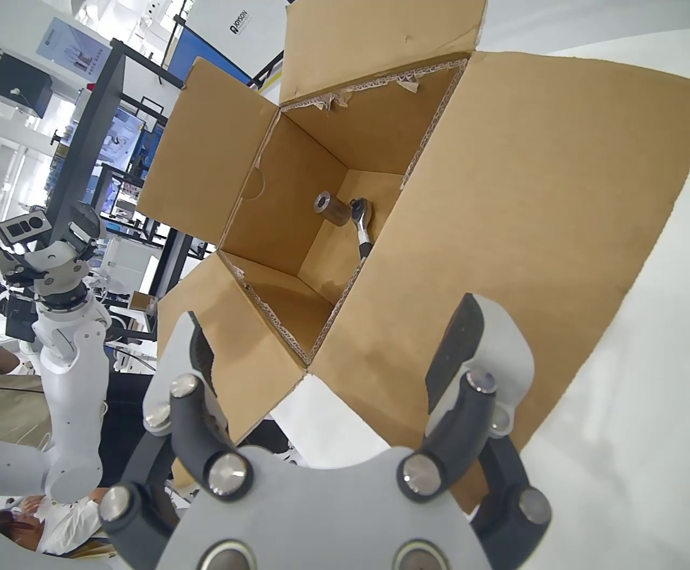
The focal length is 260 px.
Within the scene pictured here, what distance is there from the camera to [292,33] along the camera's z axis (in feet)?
0.998

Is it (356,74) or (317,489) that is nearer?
(317,489)

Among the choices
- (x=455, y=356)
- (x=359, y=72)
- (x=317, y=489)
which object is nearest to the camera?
(x=317, y=489)

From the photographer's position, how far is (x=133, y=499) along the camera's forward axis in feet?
0.225

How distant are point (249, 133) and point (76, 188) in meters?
0.797

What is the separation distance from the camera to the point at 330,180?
467 millimetres

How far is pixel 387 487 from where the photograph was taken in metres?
0.064

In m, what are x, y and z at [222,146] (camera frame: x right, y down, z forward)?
(-0.162, -0.209, 0.384)

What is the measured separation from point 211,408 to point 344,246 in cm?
37.6

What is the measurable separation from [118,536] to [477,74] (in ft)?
0.887

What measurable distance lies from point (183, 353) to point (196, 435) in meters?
0.035

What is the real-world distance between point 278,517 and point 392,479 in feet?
0.093

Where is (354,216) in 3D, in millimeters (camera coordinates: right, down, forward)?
(35, -106, 400)

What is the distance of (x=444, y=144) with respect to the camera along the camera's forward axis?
169 millimetres

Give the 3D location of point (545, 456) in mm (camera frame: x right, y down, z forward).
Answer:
(177, 139, 205)

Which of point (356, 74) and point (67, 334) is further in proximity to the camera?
point (67, 334)

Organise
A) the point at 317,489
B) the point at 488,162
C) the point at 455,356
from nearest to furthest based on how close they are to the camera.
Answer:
the point at 317,489, the point at 455,356, the point at 488,162

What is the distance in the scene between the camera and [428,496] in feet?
0.202

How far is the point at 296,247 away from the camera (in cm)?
50.2

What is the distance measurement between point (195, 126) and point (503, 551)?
19.10 inches

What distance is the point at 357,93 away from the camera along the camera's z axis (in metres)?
0.250

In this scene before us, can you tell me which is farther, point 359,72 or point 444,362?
point 359,72

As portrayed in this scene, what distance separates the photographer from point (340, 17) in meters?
0.243
